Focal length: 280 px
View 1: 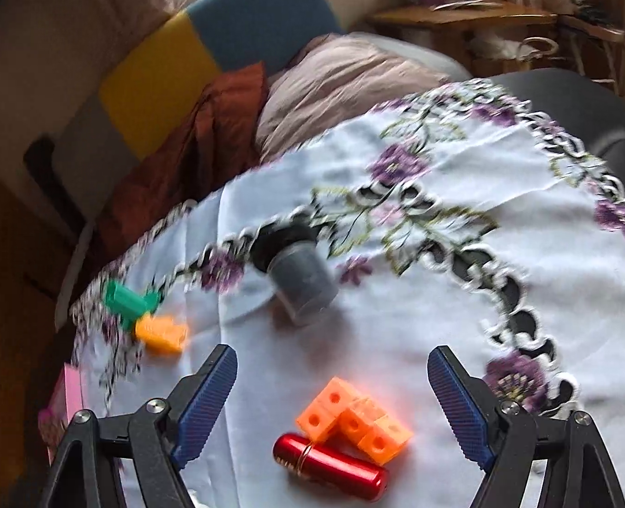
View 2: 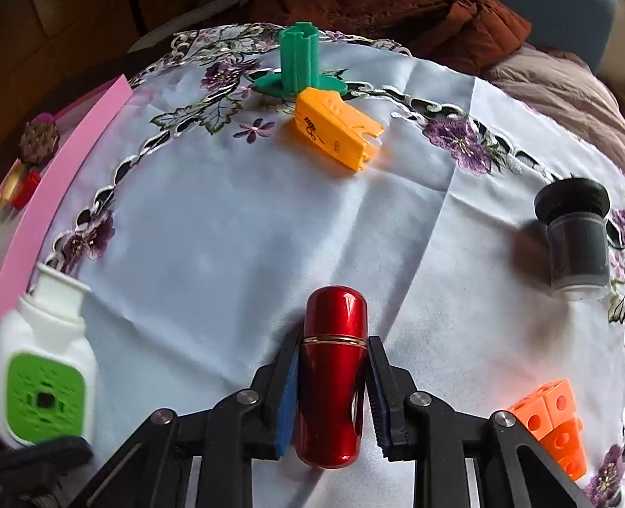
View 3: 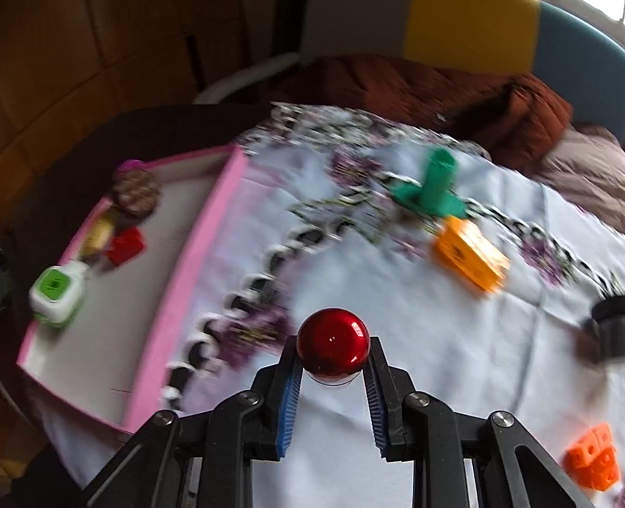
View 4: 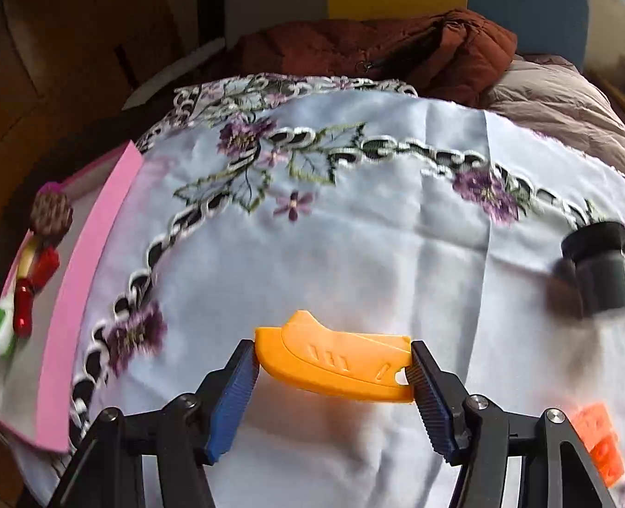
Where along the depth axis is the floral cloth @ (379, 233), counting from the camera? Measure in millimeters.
177 mm
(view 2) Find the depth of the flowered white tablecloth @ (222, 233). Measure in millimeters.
147 mm
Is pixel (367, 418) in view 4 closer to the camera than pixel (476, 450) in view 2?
no
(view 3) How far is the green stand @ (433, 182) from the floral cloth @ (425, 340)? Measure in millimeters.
136 mm
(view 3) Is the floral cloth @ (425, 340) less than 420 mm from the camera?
yes
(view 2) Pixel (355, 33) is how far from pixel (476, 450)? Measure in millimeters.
564 mm
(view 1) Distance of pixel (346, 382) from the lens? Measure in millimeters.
175 mm
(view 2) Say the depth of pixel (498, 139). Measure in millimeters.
185 mm
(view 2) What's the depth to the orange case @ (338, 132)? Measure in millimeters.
154 mm
